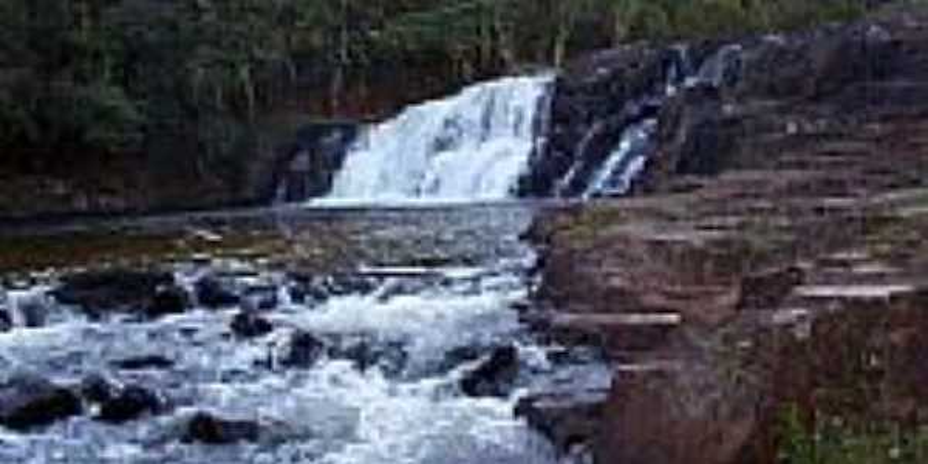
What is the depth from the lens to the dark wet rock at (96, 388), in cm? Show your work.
Opposite edges: (79, 389), (117, 389)
Physical size across the view ≈ 32.0 cm
Size in pixels = 117 - 79 = 38 px
Focal length ≈ 1850 px
Depth = focal length × physical size / size in pixels = 1850 × 32.0 / 38 = 1557.9 cm
